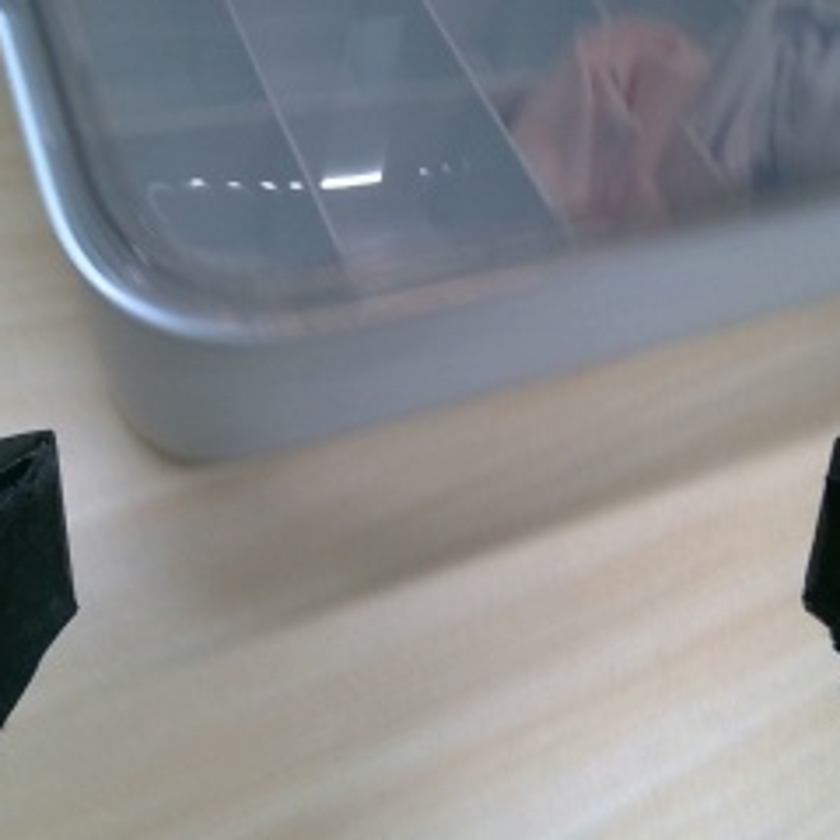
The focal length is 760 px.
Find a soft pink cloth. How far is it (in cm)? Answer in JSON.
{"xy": [596, 124], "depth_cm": 23.6}
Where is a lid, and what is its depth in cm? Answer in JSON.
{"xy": [337, 152], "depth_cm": 27.2}
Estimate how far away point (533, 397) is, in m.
0.25
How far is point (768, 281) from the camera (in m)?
0.24
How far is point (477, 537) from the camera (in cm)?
22.0
